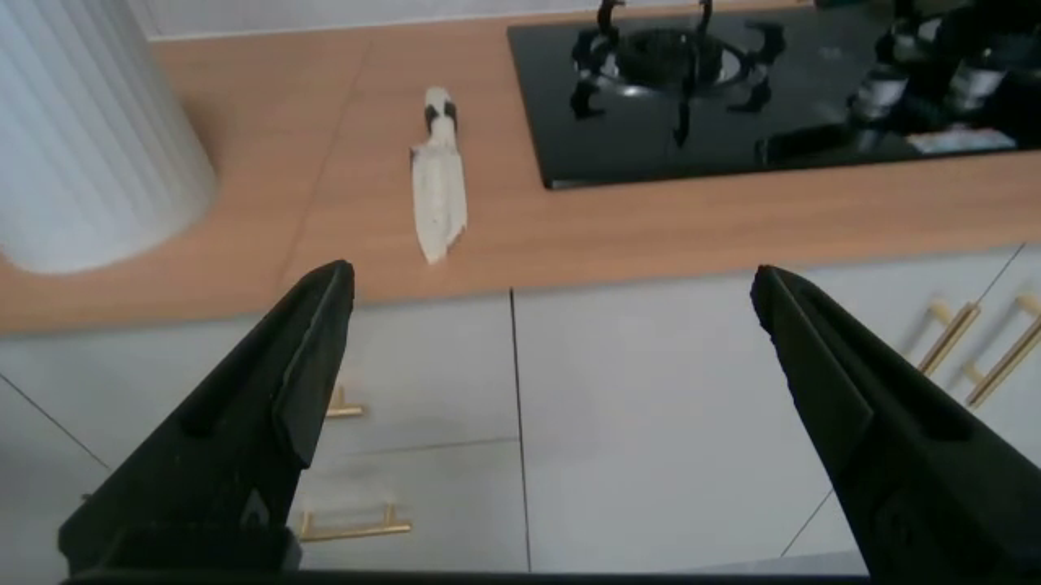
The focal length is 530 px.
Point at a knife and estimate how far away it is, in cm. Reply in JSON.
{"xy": [435, 179], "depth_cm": 42.9}
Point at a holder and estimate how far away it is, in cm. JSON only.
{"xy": [90, 138], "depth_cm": 33.8}
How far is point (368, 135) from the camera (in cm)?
50.6
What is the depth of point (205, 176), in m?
0.427
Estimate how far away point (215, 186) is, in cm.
44.5
